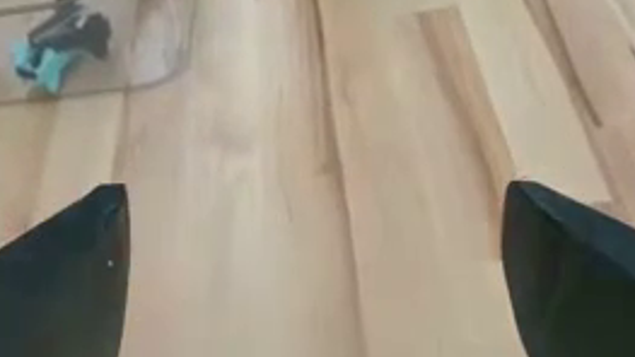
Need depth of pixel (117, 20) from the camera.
537 millimetres
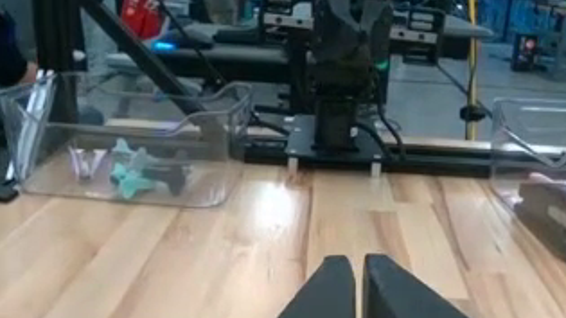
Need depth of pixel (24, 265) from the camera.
495 millimetres
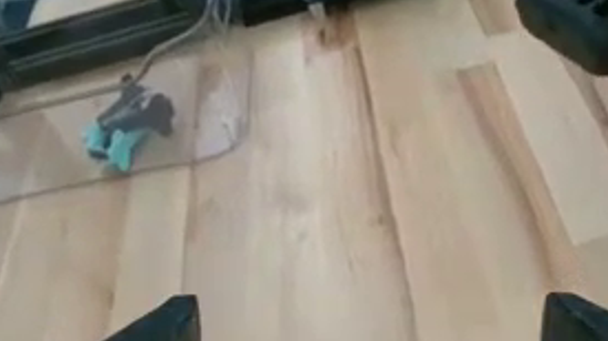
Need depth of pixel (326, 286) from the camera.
420 millimetres
